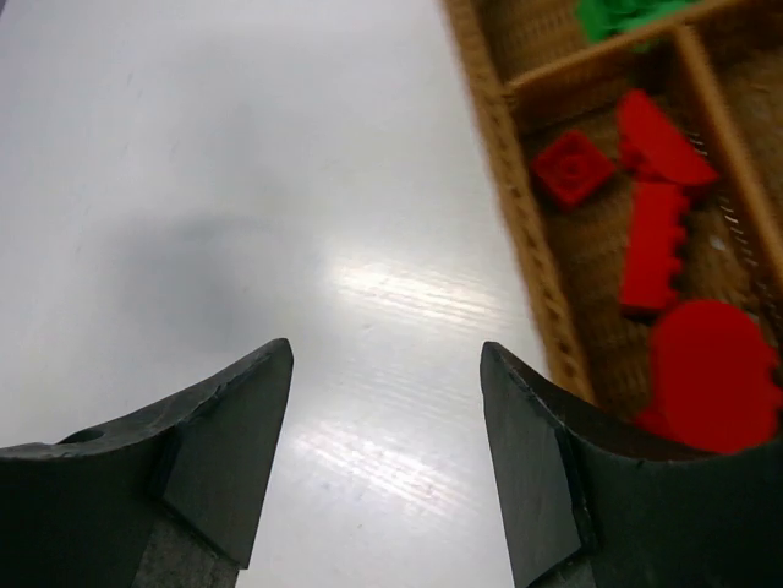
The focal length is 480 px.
In a top-bottom mirrored copy of this photo, which side shows the small green lego seen at (604, 18), right or left?
Right.
Which way should the camera pan to push the small green lego seen at (604, 18) further from the centre of the view, right or left?
Left.
